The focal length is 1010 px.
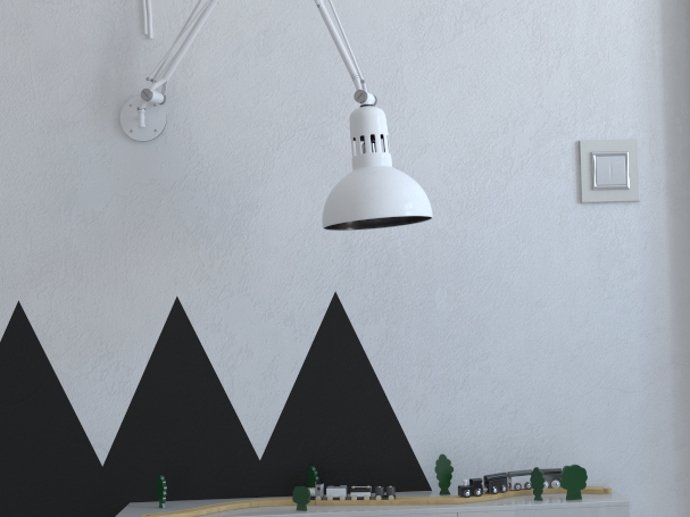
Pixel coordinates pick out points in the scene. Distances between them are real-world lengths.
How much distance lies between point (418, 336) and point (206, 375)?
1.44ft

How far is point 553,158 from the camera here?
207cm

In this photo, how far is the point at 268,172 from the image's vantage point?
2067 millimetres

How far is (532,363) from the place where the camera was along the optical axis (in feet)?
6.74

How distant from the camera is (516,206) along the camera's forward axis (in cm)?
207

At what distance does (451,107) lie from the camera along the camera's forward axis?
2074 mm

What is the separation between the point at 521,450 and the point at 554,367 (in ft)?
0.60

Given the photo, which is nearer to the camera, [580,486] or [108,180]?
[580,486]

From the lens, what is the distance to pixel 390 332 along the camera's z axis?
205cm

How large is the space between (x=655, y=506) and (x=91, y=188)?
4.34 feet

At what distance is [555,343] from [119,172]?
953mm

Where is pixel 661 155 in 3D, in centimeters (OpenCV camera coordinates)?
(66, -21, 207)

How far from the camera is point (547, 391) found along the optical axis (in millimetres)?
2049

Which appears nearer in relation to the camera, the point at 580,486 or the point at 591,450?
the point at 580,486

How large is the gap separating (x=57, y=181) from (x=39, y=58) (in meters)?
0.25

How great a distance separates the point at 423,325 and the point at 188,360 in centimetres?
48

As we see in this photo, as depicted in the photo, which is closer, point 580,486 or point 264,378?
point 580,486

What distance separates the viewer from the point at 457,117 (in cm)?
207

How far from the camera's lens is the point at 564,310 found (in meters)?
2.06

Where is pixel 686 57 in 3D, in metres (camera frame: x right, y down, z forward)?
(0.71, -0.42, 2.08)

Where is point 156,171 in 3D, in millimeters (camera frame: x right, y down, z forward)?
(-381, -176, 2067)
